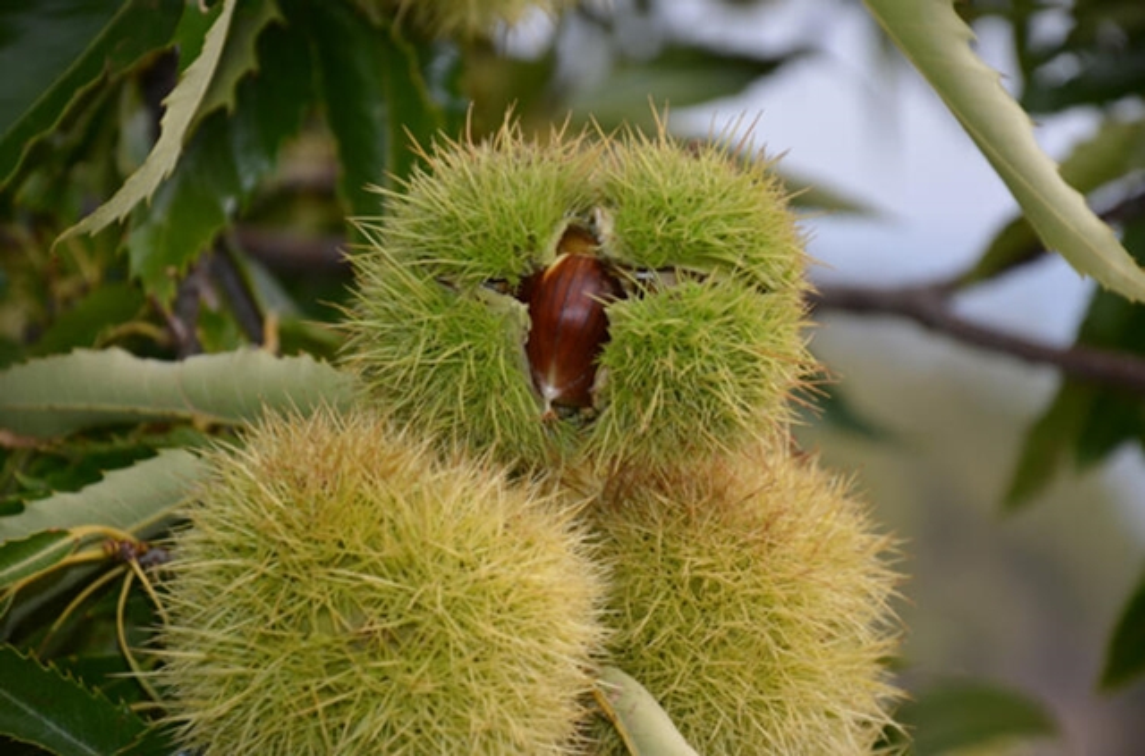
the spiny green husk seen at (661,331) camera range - 0.267 metres
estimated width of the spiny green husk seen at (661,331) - 0.067 metres
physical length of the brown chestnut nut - 0.029 metres
